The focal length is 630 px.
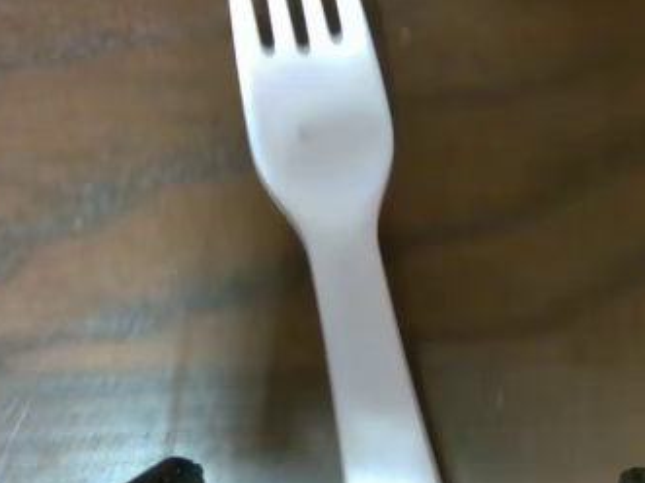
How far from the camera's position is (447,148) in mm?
119

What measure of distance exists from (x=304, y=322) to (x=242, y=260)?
0.054 feet

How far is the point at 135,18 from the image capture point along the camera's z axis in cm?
12.3

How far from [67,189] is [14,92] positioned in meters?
0.02

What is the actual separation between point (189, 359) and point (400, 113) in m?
0.06

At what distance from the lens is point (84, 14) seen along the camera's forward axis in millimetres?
123

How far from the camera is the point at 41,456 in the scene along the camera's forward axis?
0.12 meters

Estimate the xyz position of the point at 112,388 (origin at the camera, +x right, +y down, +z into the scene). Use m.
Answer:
(-0.039, 0.028, 0.124)

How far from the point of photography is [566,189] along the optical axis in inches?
4.64

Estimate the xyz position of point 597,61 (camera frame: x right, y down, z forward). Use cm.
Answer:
(5.3, -3.5, 11.7)

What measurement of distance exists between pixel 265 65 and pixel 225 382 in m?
0.06

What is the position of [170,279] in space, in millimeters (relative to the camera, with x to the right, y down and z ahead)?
(-28, 7, 123)

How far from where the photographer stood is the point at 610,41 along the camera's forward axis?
11.7 centimetres

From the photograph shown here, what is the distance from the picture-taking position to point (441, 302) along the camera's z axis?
12.0 centimetres

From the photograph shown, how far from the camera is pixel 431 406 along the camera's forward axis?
4.72 inches

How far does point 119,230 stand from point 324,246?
0.125 feet

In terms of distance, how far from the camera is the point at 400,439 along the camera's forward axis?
4.68 inches

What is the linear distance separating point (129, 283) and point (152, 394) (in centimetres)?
2.1
